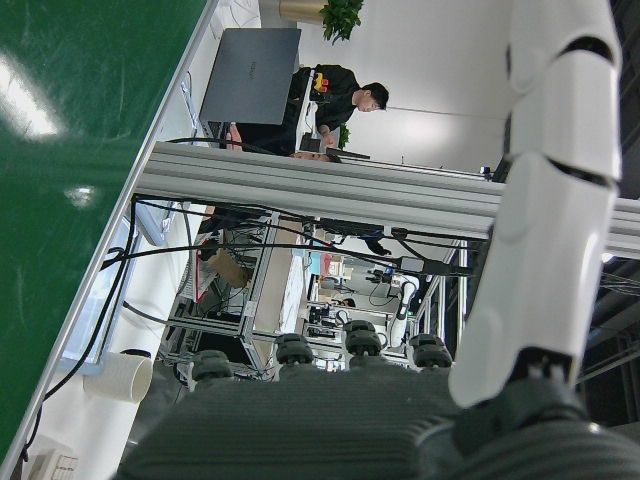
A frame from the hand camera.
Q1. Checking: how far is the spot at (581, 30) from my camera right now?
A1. 3.2 inches.

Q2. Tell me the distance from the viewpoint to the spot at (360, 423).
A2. 3.4 inches.

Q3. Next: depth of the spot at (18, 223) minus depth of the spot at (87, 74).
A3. -1.7 inches.

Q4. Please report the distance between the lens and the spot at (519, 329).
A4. 2.8 inches.

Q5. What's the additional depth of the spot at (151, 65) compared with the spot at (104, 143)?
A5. 2.1 inches.

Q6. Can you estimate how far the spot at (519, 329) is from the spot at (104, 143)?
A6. 12.4 inches.

